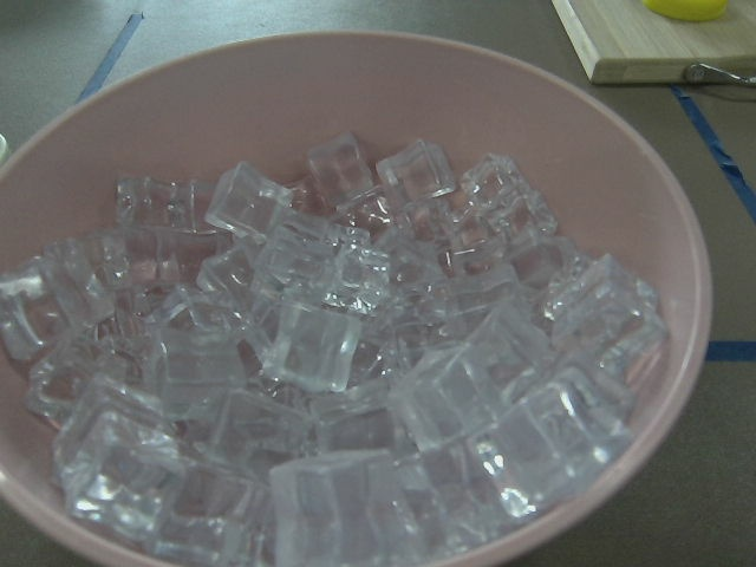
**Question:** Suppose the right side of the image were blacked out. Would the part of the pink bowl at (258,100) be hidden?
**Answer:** no

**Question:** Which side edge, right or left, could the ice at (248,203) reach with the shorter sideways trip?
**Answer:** left

